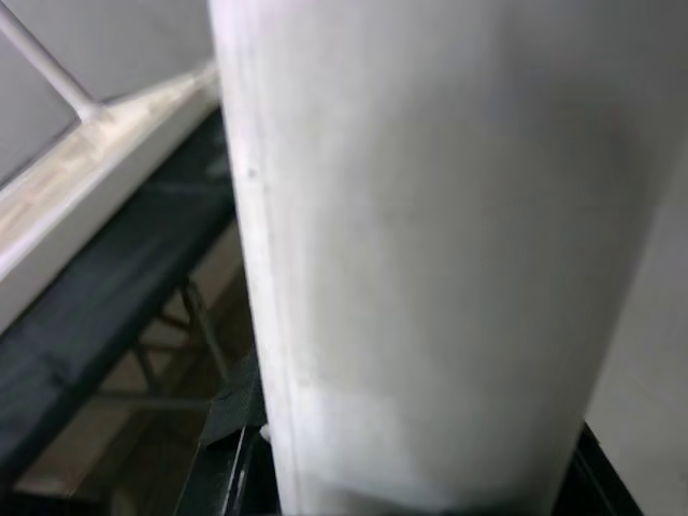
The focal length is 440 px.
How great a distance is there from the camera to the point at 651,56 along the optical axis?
6.1cm

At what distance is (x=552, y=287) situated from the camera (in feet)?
0.195

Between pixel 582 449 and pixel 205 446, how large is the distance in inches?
2.40

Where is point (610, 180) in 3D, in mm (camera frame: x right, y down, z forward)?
(36, -11, 60)

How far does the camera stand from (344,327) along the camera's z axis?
0.061m

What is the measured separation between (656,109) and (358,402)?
6.1 cm

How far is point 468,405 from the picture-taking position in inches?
2.48

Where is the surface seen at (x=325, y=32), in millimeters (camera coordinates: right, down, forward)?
(-3, -30, 57)

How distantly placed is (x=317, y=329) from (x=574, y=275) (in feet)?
0.119

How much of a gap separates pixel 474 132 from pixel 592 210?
0.019 m

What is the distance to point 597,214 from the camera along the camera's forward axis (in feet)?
0.199

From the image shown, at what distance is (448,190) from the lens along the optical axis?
60mm

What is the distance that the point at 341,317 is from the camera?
6.1 cm

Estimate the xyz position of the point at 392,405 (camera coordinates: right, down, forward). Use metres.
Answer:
(0.007, 0.021, 0.063)

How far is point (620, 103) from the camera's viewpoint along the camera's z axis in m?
0.061

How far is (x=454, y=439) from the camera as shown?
66 millimetres
